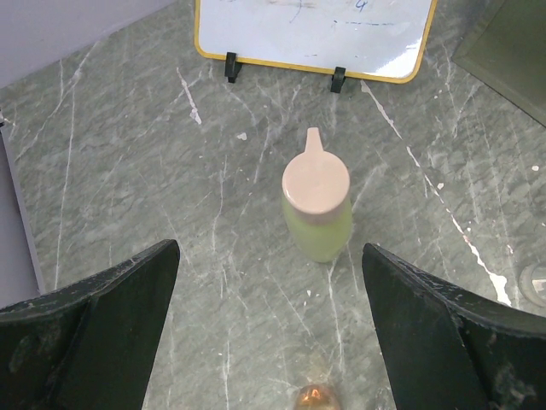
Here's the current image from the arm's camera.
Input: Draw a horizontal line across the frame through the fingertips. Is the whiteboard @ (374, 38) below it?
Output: no
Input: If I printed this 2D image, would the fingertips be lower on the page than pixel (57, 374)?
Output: no
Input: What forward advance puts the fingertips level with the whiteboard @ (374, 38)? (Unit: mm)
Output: 344
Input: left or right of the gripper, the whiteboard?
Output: right
